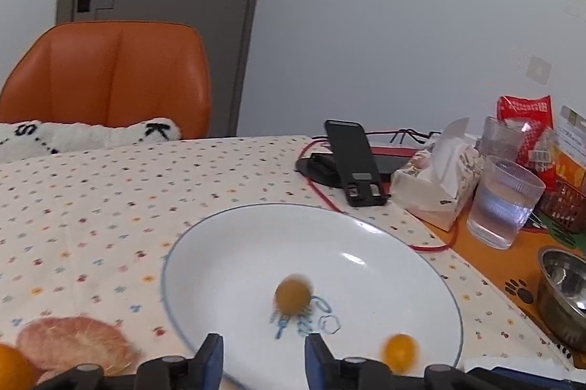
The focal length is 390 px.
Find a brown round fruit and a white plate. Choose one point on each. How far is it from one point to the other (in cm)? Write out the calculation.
Brown round fruit: pixel (294, 294), depth ≈ 26.0 cm
White plate: pixel (375, 289), depth ≈ 30.7 cm
Offset across the image ≈ 7.0 cm
Depth offset = 30.7 - 26.0 = 4.7 cm
Straight-line distance = √(offset across the image² + depth offset²) = √(7.0² + 4.7²) = 8.4 cm
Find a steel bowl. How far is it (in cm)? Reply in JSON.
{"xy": [570, 287], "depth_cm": 34.5}
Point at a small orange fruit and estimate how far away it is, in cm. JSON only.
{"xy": [1, 371], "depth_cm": 16.4}
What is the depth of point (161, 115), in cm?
72.0
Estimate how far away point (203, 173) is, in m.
0.46
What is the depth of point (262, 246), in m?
0.32
